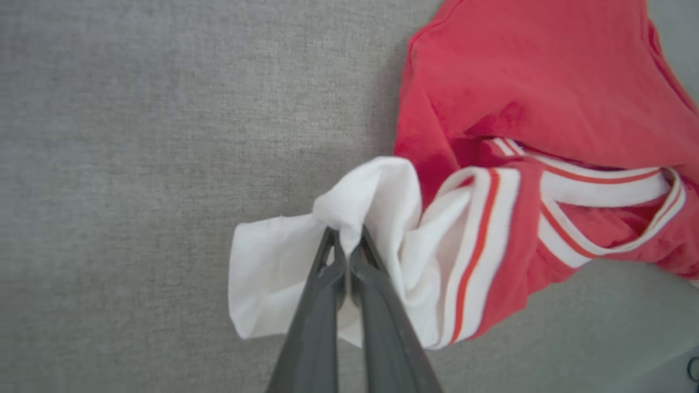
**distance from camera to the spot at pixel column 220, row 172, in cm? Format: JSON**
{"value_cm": 11.1}

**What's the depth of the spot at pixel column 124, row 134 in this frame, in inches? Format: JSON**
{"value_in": 4.0}

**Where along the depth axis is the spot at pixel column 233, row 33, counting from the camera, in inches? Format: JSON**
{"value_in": 4.6}

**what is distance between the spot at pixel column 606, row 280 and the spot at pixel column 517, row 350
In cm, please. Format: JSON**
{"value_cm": 8.6}

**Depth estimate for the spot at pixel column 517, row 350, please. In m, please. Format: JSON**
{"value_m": 0.159}

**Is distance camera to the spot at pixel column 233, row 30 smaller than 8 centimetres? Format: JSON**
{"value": false}

